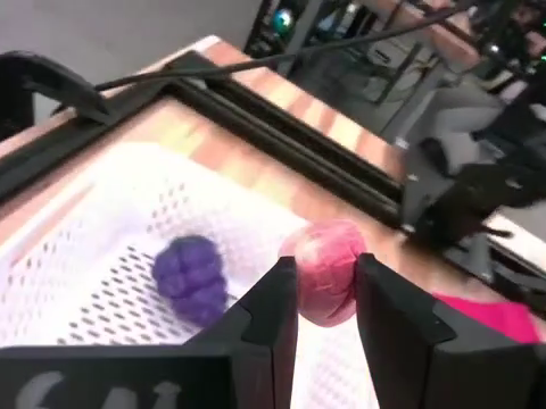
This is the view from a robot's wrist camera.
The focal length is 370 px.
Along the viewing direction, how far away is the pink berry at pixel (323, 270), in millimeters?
109
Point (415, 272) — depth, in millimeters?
394
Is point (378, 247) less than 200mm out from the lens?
No
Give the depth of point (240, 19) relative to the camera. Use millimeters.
2781
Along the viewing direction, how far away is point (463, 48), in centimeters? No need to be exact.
139
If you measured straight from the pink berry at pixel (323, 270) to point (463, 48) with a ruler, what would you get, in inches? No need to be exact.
63
